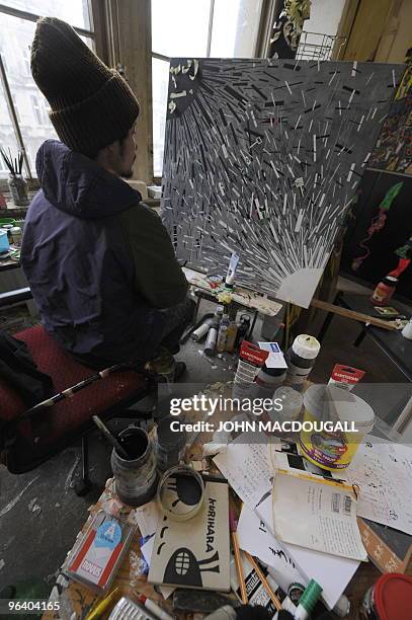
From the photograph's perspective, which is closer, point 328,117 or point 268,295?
point 328,117

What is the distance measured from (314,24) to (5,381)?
11.2ft

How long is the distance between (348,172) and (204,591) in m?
1.27

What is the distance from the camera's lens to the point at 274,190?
1.21m

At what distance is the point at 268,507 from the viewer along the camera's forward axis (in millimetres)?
556

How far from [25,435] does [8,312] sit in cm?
129

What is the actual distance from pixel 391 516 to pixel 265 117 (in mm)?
1403

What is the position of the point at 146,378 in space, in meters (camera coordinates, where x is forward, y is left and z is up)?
(1.00, 0.23, -0.26)

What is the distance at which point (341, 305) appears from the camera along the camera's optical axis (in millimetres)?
1788

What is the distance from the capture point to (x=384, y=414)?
1385mm

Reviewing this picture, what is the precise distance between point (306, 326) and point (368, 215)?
1.06 metres

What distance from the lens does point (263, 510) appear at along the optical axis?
1.81ft

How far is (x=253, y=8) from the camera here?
237 cm

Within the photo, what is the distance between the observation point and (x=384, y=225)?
201cm

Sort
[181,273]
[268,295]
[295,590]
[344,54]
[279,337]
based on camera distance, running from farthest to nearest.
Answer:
1. [344,54]
2. [279,337]
3. [268,295]
4. [181,273]
5. [295,590]

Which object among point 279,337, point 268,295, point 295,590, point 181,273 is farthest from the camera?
point 279,337

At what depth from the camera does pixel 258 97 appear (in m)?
1.11

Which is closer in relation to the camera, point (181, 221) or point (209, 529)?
point (209, 529)

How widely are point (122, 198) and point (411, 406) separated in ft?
3.71

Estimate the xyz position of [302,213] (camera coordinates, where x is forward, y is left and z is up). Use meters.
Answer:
(1.17, -0.43, 0.43)

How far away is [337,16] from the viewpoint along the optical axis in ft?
6.92

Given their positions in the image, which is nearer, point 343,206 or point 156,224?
point 156,224

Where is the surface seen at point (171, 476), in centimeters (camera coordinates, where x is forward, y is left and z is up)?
(57, 8, -36)
